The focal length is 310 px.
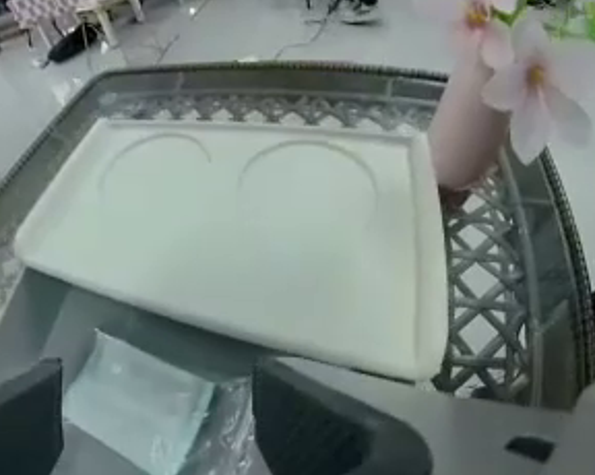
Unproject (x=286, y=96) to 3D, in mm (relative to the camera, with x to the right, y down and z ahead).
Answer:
(-6, -191, 415)

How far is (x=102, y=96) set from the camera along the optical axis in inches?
15.90

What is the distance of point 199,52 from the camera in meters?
1.883

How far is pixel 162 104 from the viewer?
16.08 inches

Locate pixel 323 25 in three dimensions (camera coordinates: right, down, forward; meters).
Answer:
(0.294, -1.519, 2.118)

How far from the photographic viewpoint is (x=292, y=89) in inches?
16.36

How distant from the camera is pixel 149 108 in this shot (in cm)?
40.3

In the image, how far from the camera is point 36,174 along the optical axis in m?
0.312

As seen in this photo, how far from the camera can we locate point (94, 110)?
38.7cm

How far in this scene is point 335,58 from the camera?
186.4 cm

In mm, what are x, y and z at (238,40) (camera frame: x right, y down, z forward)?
(-324, -1408, 1993)

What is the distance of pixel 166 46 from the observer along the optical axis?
1.960 meters
